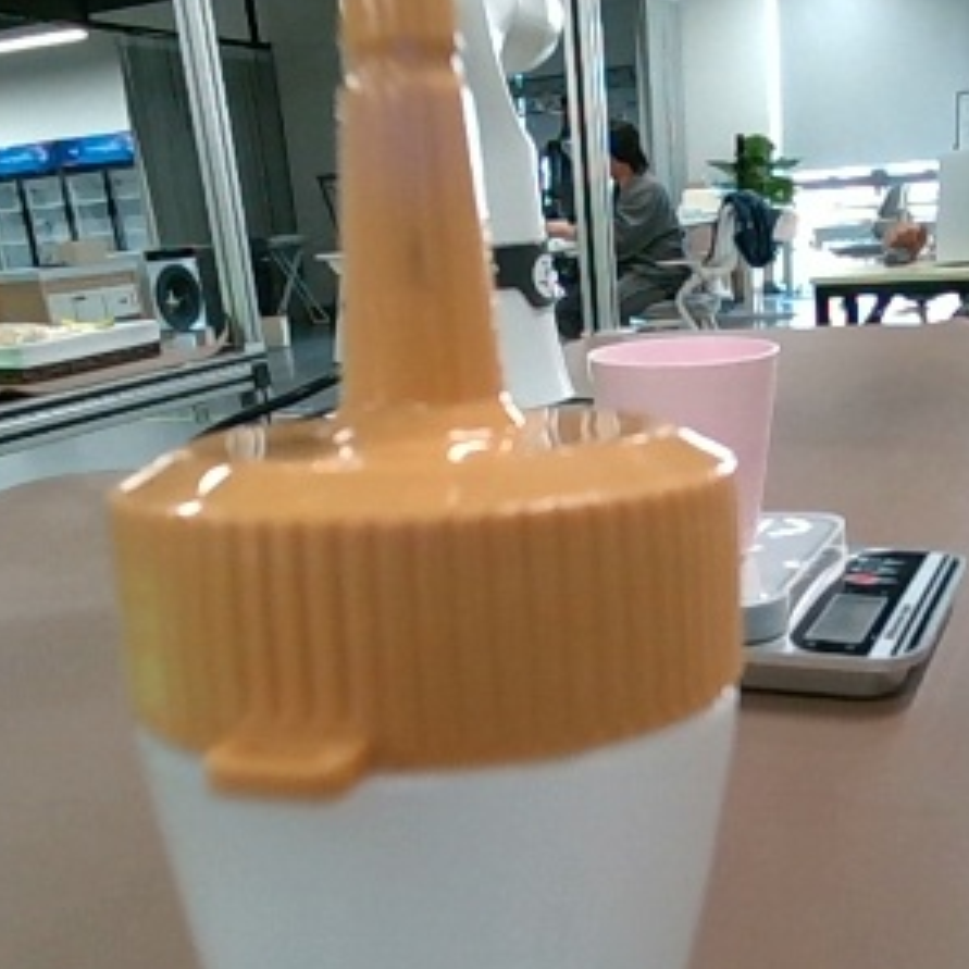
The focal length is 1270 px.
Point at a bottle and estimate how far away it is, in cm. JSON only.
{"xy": [435, 654], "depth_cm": 8.4}
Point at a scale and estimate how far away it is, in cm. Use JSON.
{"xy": [840, 621], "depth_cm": 48.5}
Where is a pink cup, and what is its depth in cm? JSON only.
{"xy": [703, 383], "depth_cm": 46.8}
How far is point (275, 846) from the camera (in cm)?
9.0
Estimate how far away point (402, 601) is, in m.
0.083
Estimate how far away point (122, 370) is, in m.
1.988
